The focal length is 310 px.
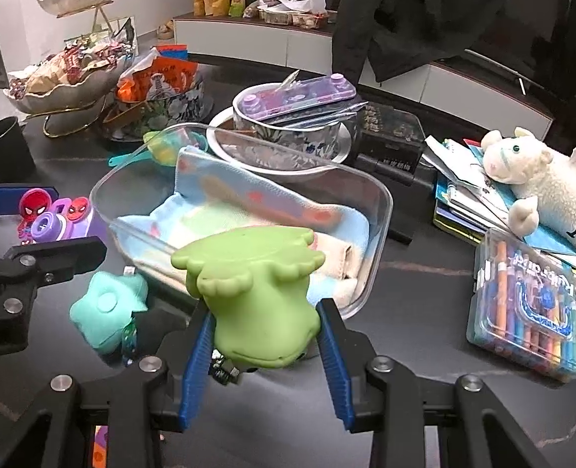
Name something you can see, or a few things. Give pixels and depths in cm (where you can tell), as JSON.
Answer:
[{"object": "white plush lamb", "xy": [545, 188]}, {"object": "teal star-shaped toy", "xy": [107, 307], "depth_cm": 22.0}, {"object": "green frog toy", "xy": [254, 292], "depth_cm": 10.4}, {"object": "dark marbled table", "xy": [449, 298], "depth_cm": 28.7}]

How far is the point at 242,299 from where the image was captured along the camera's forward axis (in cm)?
10.4

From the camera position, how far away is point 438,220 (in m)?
0.345

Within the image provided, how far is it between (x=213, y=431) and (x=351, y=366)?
178mm

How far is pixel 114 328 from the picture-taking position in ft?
0.695

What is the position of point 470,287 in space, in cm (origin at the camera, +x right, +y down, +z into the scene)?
(20.7, 6.2, 29.7)

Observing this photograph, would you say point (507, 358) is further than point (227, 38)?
No

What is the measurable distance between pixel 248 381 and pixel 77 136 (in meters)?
0.486

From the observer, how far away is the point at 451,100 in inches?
41.02

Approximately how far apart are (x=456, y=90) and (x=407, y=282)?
1.102m

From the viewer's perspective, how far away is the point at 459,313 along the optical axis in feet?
0.904

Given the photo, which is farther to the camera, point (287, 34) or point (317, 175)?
point (287, 34)

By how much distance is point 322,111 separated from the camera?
1.164ft

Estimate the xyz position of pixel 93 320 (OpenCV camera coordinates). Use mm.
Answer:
(-162, 75, 212)

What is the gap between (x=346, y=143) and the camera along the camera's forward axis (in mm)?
392

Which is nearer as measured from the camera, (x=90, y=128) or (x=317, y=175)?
(x=317, y=175)

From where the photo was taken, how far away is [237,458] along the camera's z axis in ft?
0.599
